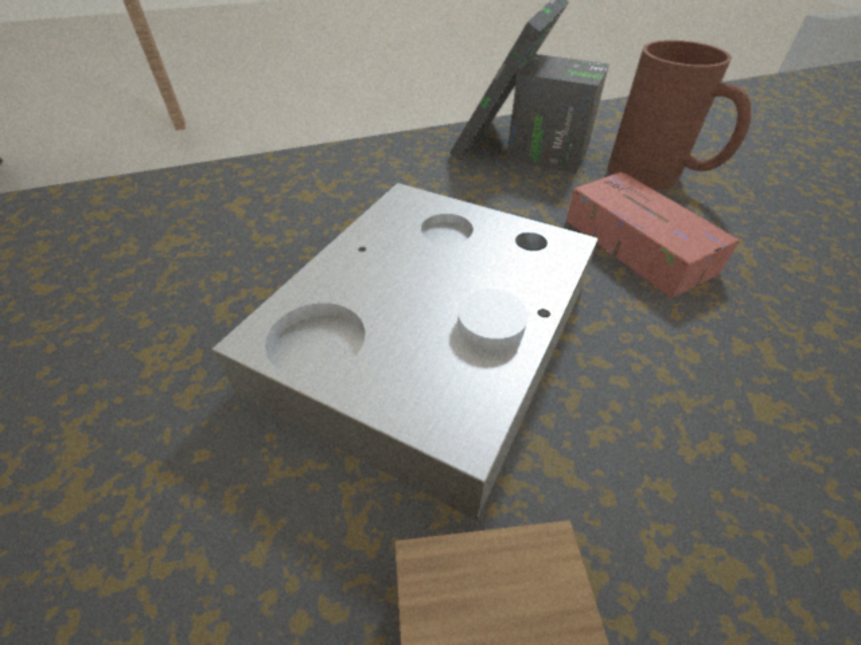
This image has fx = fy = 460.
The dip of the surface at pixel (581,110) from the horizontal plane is 90 degrees.
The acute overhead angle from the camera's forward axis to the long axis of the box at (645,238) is 30 degrees.
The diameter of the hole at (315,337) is 0.05 m.
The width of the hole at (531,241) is 0.02 m.
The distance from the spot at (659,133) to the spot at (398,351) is 0.32 m.
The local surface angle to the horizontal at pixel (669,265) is 90 degrees.
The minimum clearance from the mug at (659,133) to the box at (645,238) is 0.04 m.
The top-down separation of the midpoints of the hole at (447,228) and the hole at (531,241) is 0.06 m.
